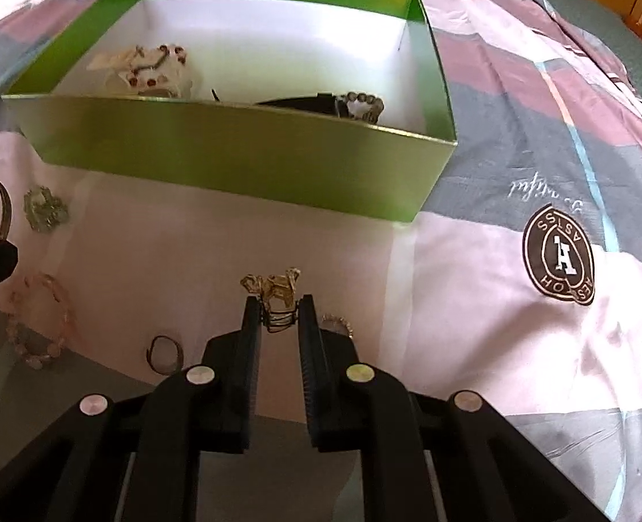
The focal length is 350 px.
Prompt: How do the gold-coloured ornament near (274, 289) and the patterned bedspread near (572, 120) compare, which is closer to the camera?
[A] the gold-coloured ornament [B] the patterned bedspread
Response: A

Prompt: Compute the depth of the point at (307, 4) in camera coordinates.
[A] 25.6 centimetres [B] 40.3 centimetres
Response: A

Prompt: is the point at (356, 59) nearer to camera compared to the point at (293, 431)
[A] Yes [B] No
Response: B

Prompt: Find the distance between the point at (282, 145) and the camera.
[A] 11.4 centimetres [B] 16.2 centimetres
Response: B

